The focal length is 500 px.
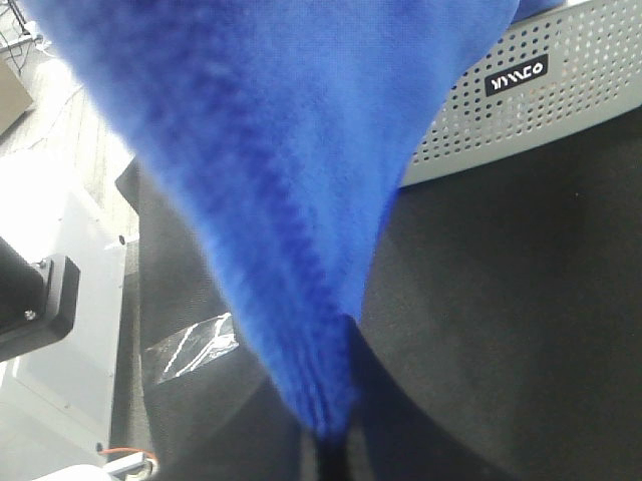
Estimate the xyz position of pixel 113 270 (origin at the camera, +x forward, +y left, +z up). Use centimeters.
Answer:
(121.7, 50.0, -11.3)

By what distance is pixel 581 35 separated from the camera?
381 millimetres

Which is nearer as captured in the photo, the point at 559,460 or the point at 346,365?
the point at 346,365

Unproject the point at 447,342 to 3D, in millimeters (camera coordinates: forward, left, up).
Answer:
(356, -89, -84)

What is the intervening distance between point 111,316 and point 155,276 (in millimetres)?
746

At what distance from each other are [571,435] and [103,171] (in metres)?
1.612

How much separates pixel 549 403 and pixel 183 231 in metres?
0.345

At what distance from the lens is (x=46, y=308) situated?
431mm

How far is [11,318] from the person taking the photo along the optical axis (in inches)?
16.55

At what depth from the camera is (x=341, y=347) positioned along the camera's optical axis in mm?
99

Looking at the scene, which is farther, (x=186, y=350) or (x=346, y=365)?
(x=186, y=350)

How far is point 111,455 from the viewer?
0.919 m

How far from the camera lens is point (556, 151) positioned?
441 millimetres

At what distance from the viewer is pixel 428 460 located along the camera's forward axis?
0.064 meters

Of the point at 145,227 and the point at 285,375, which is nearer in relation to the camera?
the point at 285,375

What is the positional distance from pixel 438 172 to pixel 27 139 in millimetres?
1867

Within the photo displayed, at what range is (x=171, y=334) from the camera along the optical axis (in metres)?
0.418

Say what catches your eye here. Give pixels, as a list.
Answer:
- towel [270, 150]
